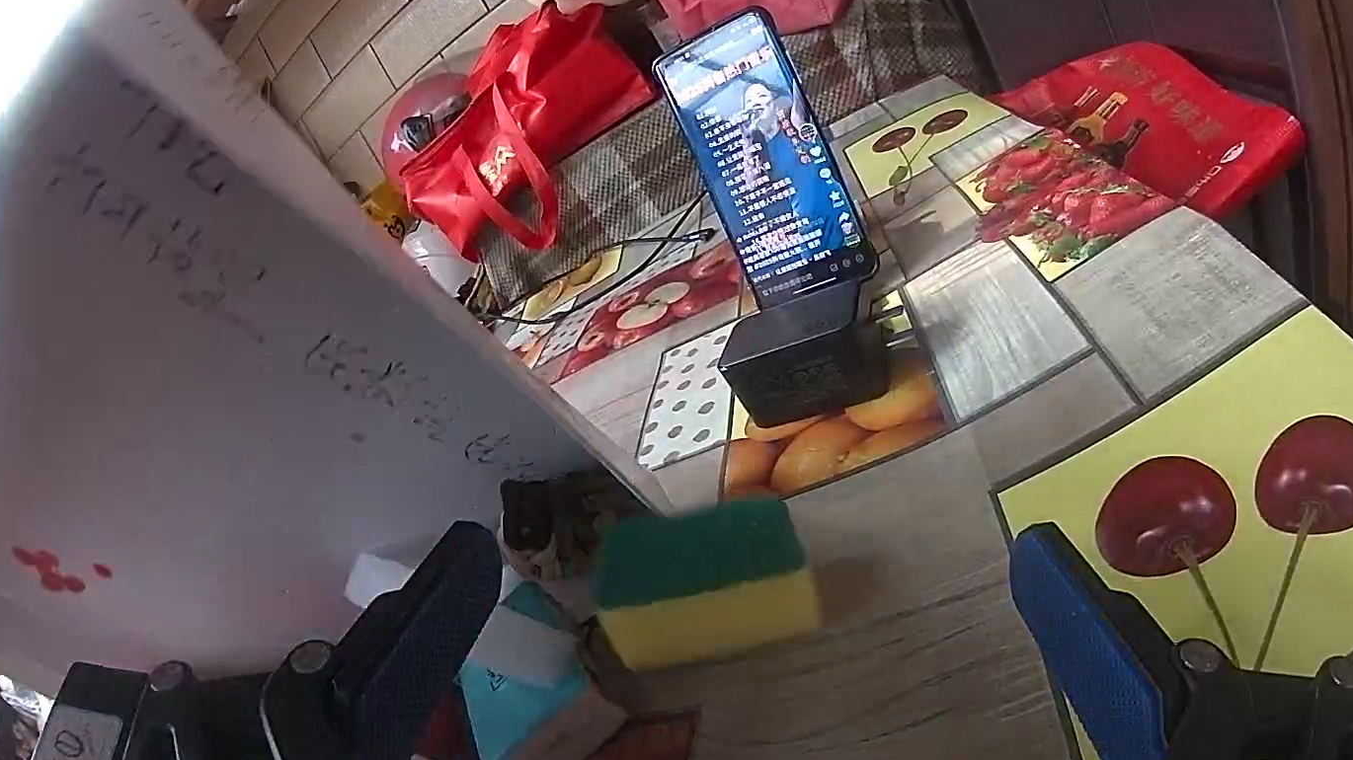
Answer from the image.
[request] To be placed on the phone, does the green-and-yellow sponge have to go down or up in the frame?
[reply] up
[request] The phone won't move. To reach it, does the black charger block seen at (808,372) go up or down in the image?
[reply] up
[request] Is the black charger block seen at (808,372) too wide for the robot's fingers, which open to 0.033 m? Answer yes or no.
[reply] yes
